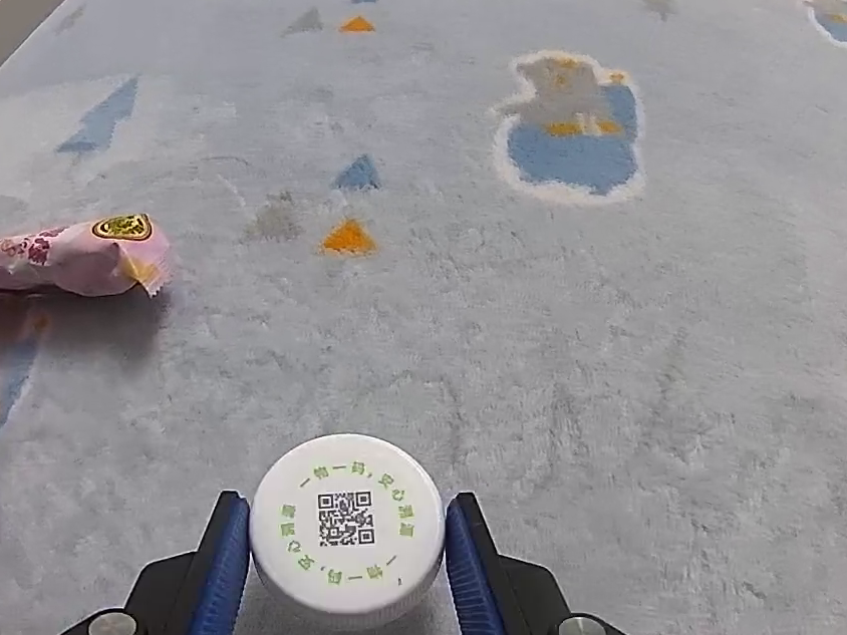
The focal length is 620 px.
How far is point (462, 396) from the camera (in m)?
0.158
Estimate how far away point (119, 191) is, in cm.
22.3
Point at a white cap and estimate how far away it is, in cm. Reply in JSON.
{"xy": [344, 514], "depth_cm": 11.7}
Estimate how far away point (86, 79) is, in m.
0.278
